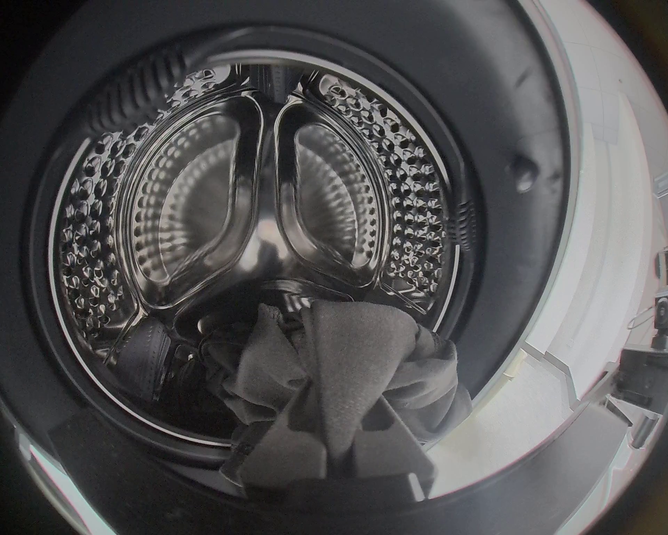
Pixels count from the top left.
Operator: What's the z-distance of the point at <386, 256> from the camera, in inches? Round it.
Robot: 15 inches
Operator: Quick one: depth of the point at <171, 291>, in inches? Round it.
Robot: 10 inches
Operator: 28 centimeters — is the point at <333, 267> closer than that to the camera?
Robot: no
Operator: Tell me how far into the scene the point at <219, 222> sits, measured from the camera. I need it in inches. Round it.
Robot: 9 inches
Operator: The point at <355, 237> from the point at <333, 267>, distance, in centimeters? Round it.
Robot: 8 centimeters
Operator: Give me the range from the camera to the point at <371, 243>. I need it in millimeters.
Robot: 382 millimeters
